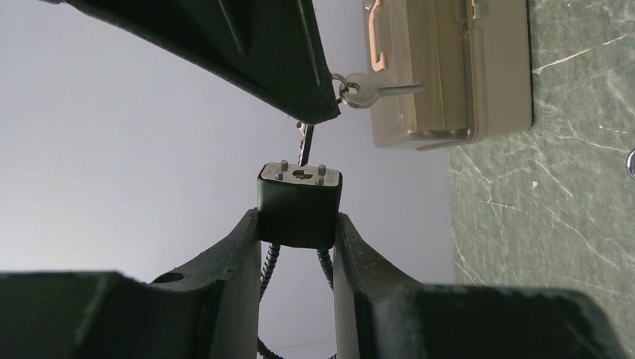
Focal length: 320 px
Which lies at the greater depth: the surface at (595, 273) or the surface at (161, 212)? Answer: surface at (161, 212)
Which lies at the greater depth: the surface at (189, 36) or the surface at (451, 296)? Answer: surface at (189, 36)
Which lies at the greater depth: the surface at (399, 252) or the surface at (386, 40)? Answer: surface at (399, 252)
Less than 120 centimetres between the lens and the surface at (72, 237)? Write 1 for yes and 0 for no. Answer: 1
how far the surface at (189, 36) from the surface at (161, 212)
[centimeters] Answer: 69.0
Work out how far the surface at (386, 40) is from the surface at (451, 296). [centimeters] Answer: 58.9
